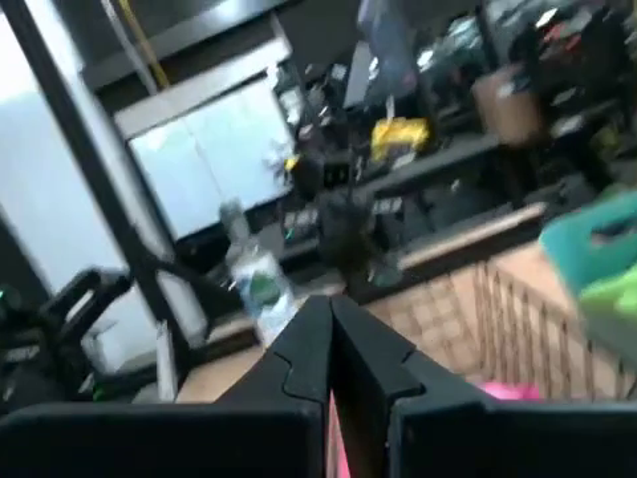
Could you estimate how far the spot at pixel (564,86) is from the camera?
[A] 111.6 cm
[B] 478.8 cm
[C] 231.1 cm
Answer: C
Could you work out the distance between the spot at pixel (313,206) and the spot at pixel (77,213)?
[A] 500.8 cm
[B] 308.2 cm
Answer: B
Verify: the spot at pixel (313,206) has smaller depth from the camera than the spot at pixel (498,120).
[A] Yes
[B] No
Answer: A
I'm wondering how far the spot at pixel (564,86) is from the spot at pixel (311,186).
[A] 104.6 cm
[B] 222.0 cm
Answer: B
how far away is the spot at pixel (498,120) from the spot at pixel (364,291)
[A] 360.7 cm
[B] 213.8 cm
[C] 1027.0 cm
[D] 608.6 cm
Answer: B
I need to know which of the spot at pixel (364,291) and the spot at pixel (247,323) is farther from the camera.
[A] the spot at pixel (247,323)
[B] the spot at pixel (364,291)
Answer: A
